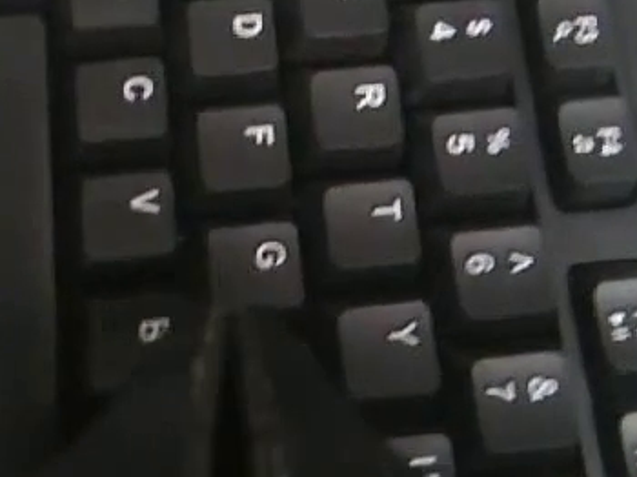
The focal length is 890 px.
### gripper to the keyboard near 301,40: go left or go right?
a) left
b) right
b

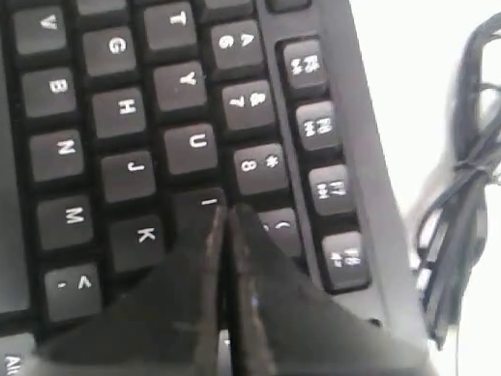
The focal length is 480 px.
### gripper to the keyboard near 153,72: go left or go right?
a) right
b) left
b

